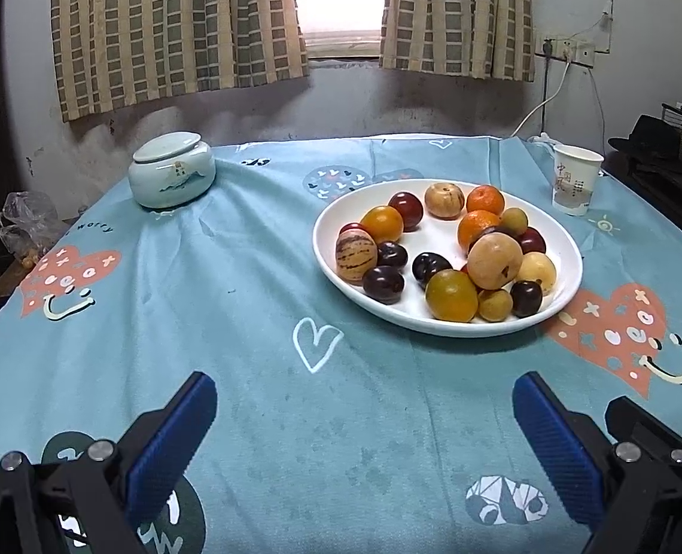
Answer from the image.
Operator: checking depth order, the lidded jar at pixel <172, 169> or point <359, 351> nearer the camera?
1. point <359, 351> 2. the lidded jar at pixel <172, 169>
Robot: 1
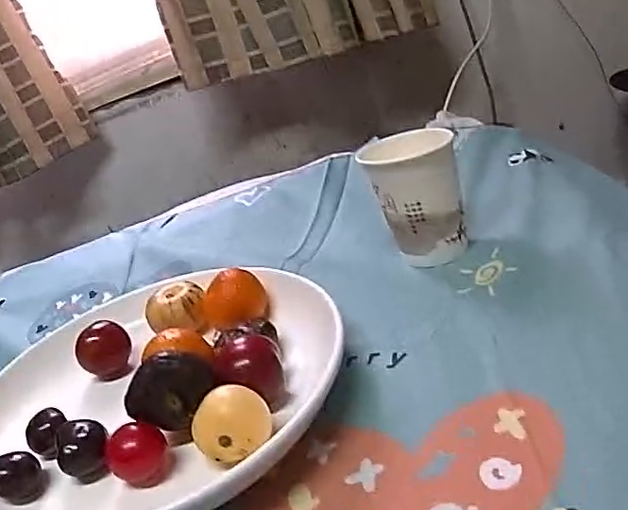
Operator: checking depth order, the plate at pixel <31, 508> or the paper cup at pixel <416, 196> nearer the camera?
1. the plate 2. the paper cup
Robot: 1
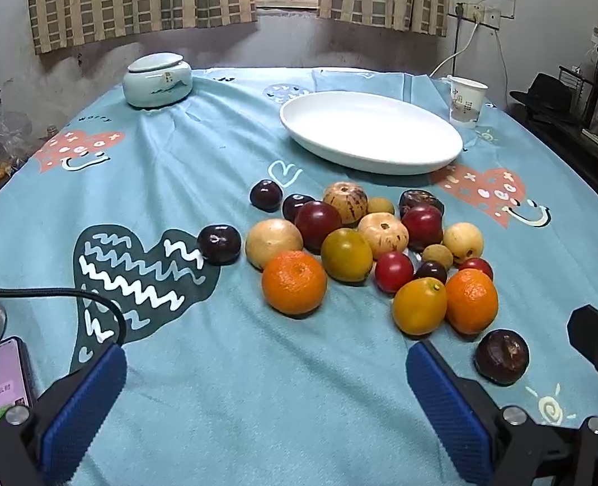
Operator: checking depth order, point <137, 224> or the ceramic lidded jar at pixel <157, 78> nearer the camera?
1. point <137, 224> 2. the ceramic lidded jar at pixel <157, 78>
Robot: 1
